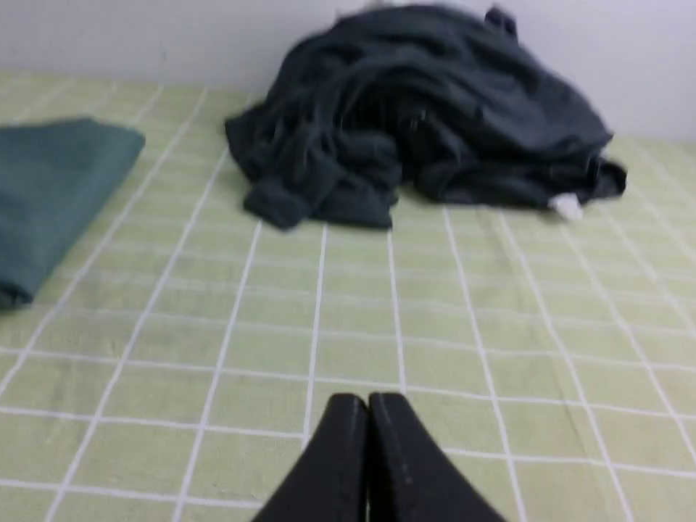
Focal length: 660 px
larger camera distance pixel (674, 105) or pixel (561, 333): Pixel (674, 105)
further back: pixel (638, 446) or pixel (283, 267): Pixel (283, 267)
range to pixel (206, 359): 35.3 cm
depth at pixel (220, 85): 73.7 cm
